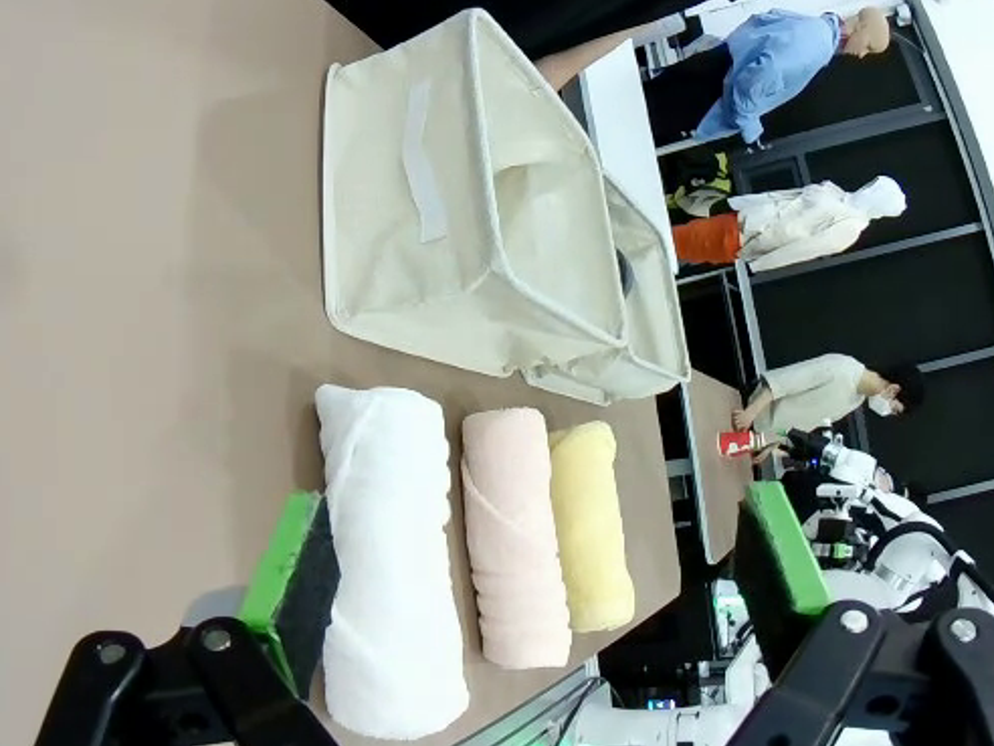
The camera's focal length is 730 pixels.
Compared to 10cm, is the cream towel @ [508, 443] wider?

nope

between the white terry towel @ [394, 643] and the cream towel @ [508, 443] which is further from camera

the cream towel

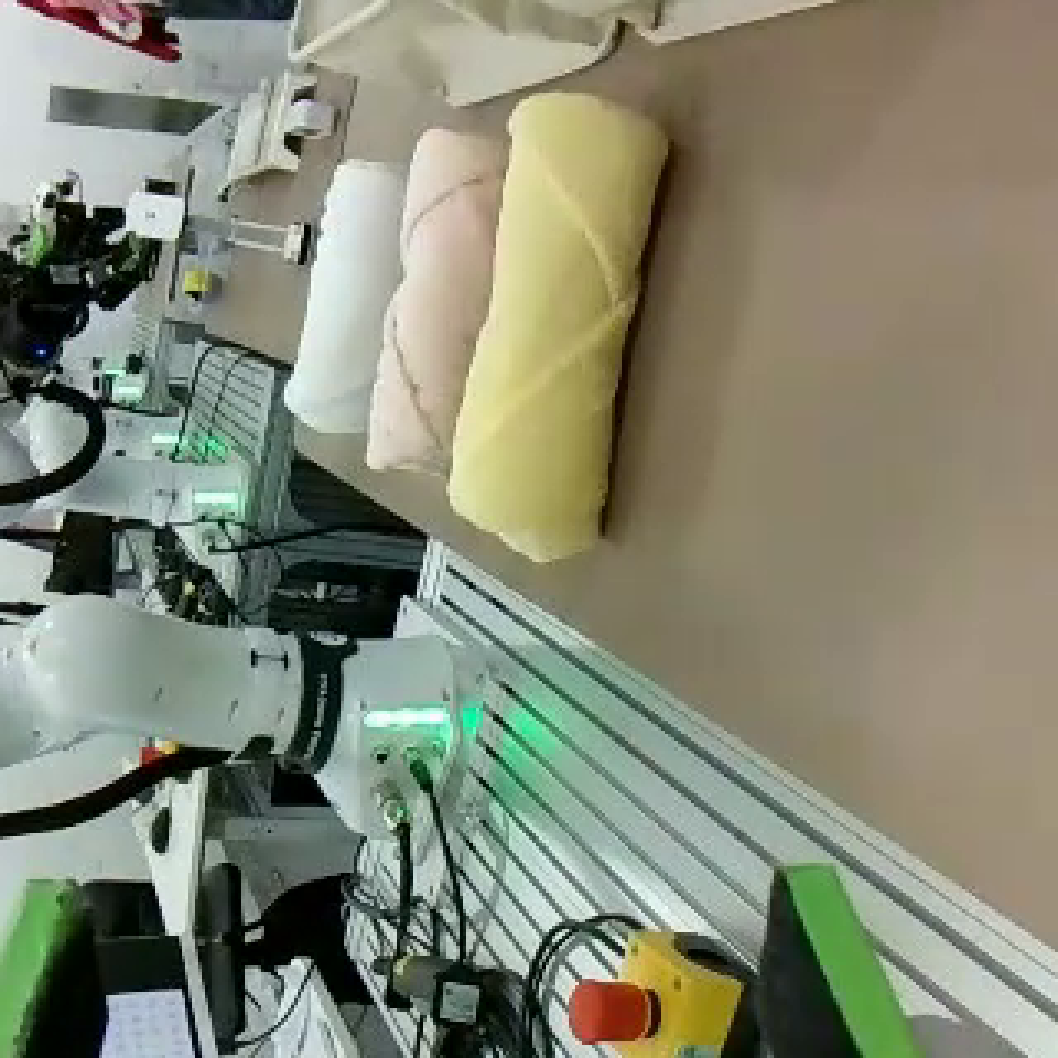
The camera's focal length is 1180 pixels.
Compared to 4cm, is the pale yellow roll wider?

yep

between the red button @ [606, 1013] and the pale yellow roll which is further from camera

the red button

